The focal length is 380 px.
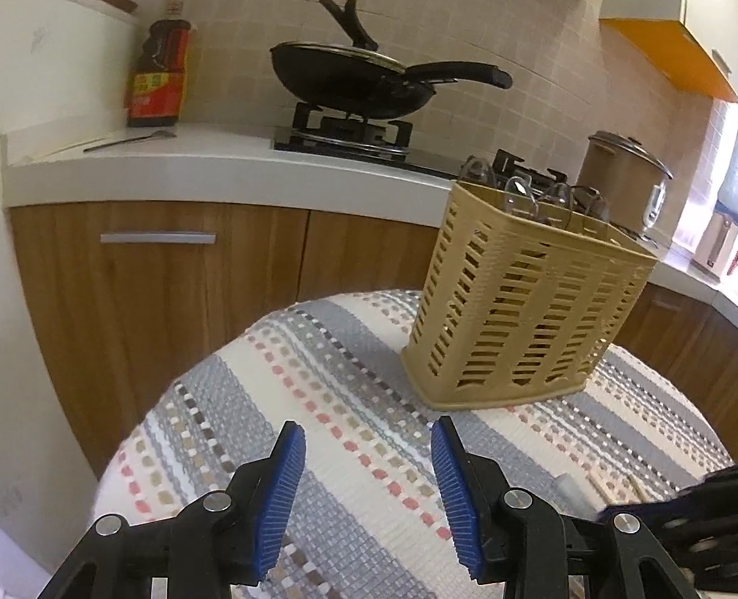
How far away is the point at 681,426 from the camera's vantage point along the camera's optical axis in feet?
0.936

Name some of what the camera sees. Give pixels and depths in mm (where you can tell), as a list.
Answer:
- sauce bottle (159, 74): 564 mm
- rice cooker (623, 178): 790 mm
- loose spoon (128, 141)
- stove (351, 145)
- white counter (186, 171): 340 mm
- striped cloth (345, 481): 189 mm

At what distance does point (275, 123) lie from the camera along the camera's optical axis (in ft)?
2.755

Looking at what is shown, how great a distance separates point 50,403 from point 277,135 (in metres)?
0.573

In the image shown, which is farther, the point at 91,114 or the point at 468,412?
the point at 91,114

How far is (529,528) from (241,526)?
58 mm

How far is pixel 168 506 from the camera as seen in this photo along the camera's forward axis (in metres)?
0.148

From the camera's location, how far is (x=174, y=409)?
20.1 centimetres

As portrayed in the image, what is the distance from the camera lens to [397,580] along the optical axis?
142 mm

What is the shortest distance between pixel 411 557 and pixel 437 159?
2.263 ft

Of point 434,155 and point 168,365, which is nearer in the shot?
point 168,365

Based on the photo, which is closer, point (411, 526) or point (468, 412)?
point (411, 526)

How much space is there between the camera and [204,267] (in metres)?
0.407

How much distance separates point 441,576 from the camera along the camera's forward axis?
14.6 centimetres

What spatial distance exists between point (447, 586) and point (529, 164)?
3.851 ft

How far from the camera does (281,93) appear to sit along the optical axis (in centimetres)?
80.7

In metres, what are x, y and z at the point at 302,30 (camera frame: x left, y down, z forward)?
(0.159, -0.667, 0.738)

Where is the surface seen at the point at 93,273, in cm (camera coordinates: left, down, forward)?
(33.6, -4.0, 36.8)
